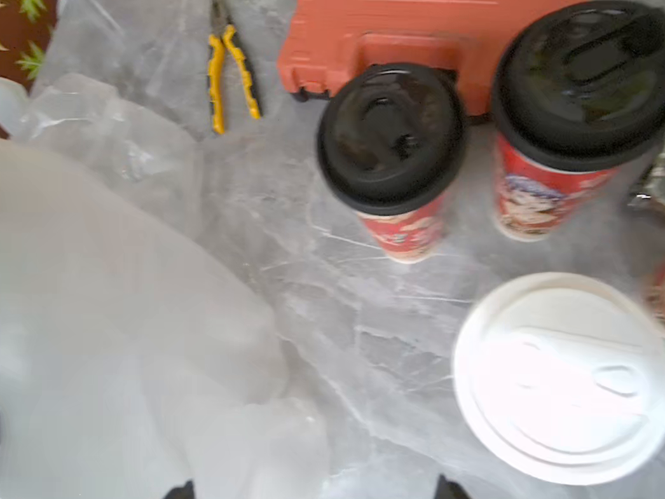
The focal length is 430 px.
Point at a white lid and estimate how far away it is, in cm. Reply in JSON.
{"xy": [562, 367], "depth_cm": 18.8}
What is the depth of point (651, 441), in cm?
17.9
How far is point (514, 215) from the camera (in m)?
0.327
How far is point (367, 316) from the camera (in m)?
0.401
